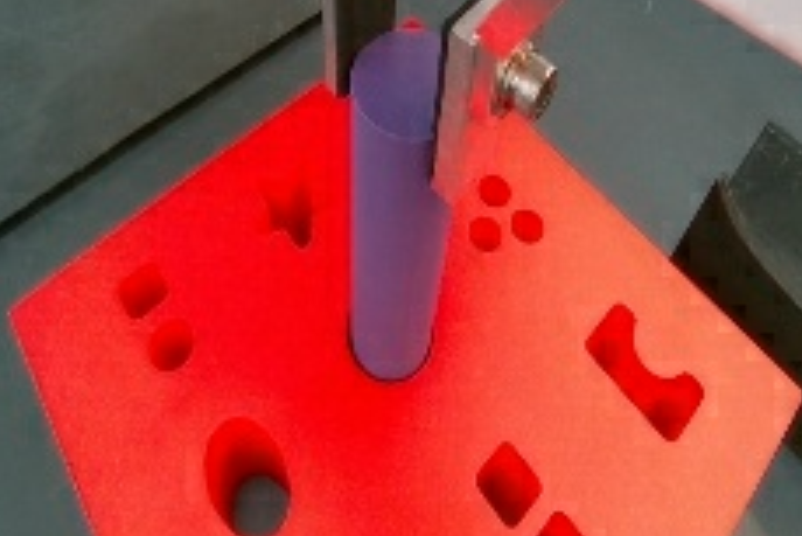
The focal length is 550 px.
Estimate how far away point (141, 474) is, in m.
0.195
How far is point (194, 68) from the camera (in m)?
0.347
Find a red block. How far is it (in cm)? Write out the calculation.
Location: (583, 436)
Opposite edges: (36, 378), (782, 378)
Apparent size = 782 - 36 = 746 px
Physical size: about 29.3 cm
Distance from the camera = focal length * physical size / apparent size = 550 * 29.3 / 746 = 21.6 cm
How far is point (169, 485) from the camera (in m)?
0.193
